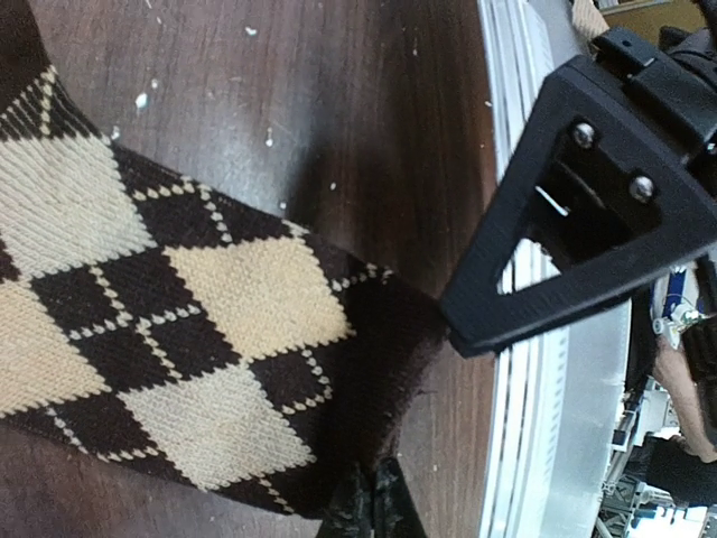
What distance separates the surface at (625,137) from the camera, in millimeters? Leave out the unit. 77
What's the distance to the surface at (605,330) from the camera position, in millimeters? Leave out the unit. 417
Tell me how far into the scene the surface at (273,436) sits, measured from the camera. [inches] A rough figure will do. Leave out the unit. 4
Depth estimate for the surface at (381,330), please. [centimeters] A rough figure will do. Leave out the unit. 10
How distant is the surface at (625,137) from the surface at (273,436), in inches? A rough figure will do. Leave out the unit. 5
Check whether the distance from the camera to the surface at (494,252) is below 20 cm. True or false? true
